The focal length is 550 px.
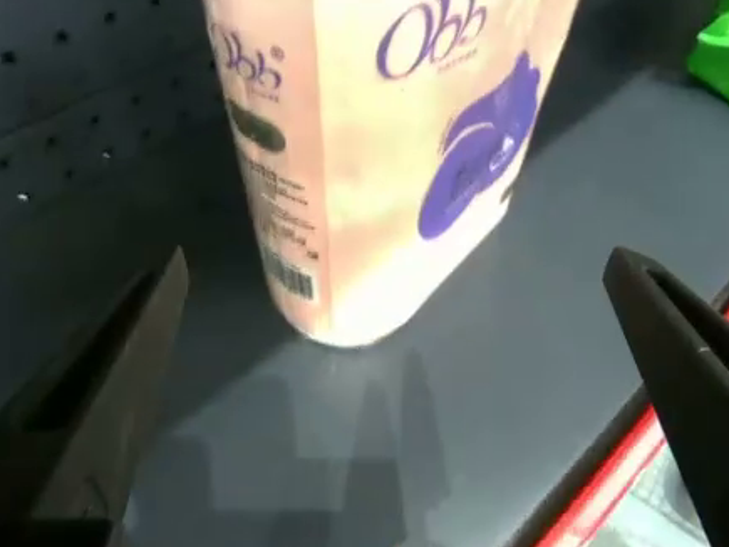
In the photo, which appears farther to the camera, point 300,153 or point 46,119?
point 46,119

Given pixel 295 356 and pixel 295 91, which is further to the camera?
pixel 295 356

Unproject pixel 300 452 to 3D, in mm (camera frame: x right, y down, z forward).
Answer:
(-29, 81, 246)

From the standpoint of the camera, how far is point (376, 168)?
17.7cm

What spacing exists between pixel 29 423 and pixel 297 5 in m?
0.108

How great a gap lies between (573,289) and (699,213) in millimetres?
106

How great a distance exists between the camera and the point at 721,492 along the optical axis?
82mm

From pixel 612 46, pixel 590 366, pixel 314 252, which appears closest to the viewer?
pixel 314 252

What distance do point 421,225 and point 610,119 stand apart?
0.781 feet

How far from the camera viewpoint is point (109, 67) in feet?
0.987

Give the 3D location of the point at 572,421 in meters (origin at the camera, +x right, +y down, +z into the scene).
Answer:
(0.098, 0.070, 0.255)

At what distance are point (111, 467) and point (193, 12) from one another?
29.8cm

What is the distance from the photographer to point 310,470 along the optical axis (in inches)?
9.50

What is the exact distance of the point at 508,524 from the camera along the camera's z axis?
228 mm

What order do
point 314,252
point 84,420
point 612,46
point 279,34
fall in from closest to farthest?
point 84,420 < point 279,34 < point 314,252 < point 612,46

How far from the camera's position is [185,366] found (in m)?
0.271

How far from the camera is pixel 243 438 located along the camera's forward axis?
0.250 m

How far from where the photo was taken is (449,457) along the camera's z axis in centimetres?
24.5

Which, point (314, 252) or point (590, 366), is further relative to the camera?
point (590, 366)

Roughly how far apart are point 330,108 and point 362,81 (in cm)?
1.2

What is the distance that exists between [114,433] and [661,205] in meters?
0.344

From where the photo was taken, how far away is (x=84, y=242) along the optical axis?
31.6 cm

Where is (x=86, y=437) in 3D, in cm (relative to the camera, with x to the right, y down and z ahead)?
(-3.9, 2.3, 7.6)
